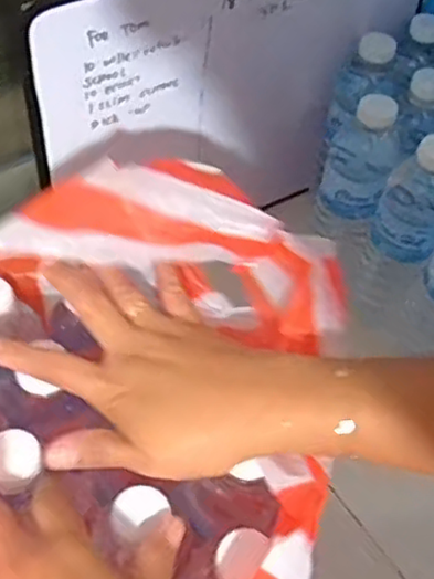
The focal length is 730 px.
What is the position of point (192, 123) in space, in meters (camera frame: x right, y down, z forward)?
(-0.022, -0.146, 0.640)

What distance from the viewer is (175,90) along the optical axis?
60.0 cm

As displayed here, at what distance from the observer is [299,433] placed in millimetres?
365

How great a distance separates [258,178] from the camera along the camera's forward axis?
74.4cm

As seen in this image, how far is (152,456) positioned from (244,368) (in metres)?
0.066

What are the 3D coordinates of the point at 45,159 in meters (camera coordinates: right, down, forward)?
(-0.137, -0.104, 0.579)

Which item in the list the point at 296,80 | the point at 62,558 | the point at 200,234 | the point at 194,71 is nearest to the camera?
the point at 62,558

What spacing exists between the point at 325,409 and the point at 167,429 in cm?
8.1

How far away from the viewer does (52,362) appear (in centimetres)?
40.1

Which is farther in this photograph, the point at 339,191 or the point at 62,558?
the point at 339,191

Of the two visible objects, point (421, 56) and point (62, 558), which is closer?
point (62, 558)

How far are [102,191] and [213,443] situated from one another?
5.90 inches

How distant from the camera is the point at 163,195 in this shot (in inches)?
15.83

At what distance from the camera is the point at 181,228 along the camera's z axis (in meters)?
0.410

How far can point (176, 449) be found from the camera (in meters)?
0.377

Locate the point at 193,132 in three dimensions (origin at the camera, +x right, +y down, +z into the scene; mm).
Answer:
(-21, -140, 648)

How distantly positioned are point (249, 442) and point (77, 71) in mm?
318

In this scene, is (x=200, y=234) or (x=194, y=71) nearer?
(x=200, y=234)

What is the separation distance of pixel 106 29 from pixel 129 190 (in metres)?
0.183

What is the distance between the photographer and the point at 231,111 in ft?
2.182

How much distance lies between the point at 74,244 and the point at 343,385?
0.170m

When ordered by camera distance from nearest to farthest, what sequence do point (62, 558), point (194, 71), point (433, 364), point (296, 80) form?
point (62, 558)
point (433, 364)
point (194, 71)
point (296, 80)

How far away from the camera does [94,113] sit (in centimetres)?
57.6
